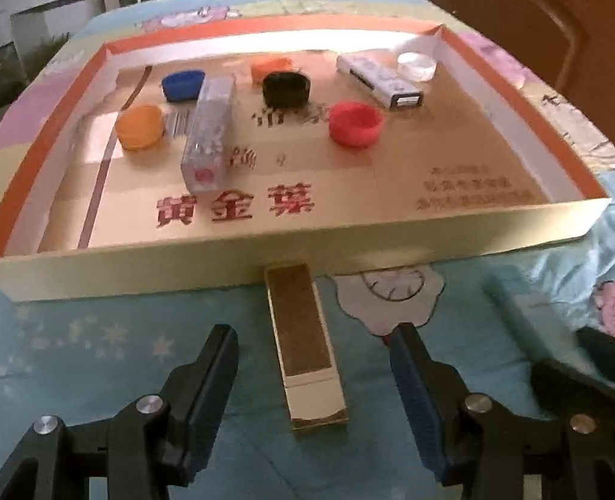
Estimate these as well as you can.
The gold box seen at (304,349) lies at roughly 11.5 centimetres from the camera.
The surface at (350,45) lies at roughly 28.1 centimetres from the camera.
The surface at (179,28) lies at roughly 24.8 centimetres from the camera.
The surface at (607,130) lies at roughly 43.7 centimetres from the camera.
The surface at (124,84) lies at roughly 24.8 centimetres from the camera.
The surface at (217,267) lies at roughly 13.1 centimetres from the camera.
